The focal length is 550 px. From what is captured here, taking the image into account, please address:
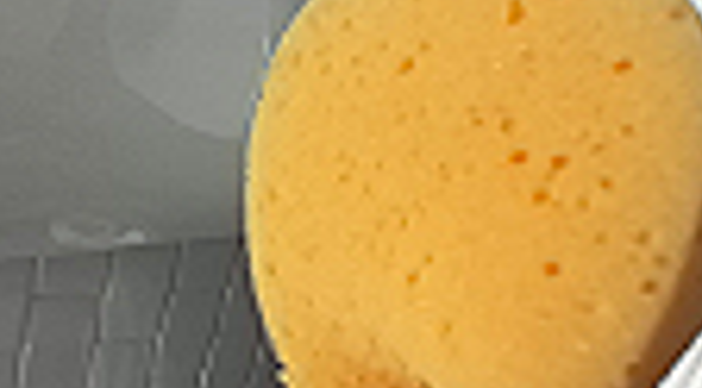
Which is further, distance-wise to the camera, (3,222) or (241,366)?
(241,366)

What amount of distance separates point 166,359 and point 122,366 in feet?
0.187

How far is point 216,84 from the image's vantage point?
46.3 centimetres

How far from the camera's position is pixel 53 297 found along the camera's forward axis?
2.303ft

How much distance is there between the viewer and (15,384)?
0.734m

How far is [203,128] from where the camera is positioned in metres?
0.478

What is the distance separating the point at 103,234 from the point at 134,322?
29.5 cm

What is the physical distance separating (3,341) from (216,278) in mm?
251

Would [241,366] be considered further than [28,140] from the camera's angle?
Yes

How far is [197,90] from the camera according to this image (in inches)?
18.22

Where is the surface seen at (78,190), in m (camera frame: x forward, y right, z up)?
(0.484, -0.227, 0.003)

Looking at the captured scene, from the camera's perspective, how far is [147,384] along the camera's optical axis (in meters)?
0.827

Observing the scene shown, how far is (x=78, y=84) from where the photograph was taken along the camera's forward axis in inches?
17.46

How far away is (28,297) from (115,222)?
0.266 m

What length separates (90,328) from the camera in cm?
74.4

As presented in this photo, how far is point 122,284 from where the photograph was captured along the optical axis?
2.405 feet

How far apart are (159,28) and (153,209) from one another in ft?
0.535

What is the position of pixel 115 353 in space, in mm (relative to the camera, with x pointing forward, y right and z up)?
(778, -313, -214)

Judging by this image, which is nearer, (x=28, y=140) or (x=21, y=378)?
(x=28, y=140)

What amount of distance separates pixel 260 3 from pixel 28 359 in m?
0.558

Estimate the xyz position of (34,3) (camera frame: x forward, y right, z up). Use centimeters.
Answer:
(41.6, -22.8, 14.0)
